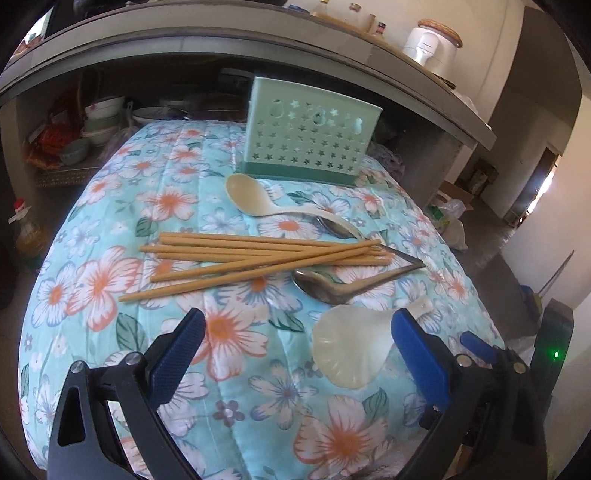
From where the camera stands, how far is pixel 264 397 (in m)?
0.116

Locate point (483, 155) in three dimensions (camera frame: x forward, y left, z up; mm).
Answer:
(3168, -3670, 1712)

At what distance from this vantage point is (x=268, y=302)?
0.572 ft

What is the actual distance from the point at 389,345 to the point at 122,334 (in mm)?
206

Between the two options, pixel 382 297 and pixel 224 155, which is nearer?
pixel 382 297

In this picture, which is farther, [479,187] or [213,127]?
[479,187]

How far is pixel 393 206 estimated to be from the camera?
0.368 m

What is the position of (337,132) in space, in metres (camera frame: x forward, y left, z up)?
(0.297, -0.059, 0.152)

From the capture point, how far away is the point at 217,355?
0.125 m

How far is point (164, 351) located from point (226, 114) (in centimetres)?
67.0

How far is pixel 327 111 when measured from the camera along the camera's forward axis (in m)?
0.273

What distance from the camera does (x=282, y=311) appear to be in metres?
0.170

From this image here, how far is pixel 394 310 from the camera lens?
19.5 cm

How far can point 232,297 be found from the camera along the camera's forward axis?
163 mm

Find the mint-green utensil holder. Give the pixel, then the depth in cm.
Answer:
[311,143], 30.4 cm

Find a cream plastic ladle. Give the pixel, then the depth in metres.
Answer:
(251, 195), 0.255 metres

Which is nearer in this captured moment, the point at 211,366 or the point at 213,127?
the point at 211,366

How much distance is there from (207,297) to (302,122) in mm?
244

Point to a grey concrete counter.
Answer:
(258, 46)

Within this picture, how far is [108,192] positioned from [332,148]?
0.304m
